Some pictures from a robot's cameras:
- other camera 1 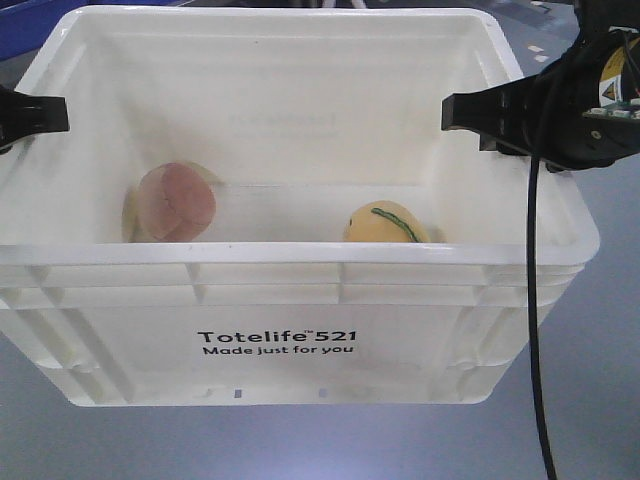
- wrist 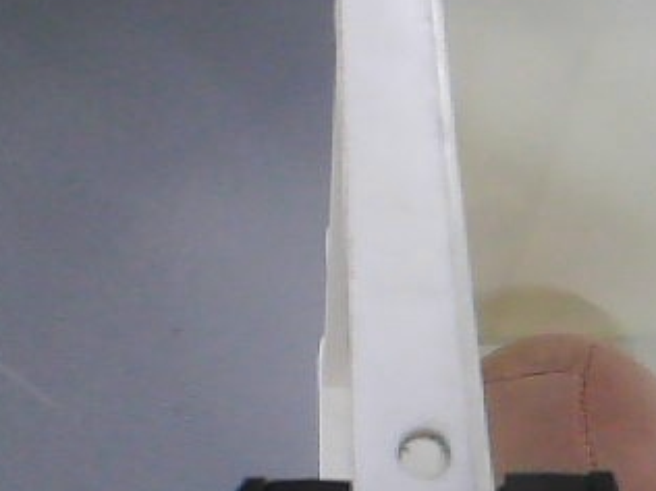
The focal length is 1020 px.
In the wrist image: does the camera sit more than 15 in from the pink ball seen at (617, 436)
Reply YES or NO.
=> NO
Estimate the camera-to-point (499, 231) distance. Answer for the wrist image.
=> 12.5 in or so.
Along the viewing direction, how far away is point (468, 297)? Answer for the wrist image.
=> Looks like 5.1 in.
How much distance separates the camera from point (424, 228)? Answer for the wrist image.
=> Close to 5.3 in.
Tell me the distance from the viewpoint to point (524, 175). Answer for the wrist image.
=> 11.5 in from the camera.
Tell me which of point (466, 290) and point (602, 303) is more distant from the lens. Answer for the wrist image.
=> Point (602, 303) is deeper.
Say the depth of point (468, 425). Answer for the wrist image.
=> Its depth is about 4.5 in.
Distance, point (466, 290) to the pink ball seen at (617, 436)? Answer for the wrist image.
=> That's roughly 7.3 in.
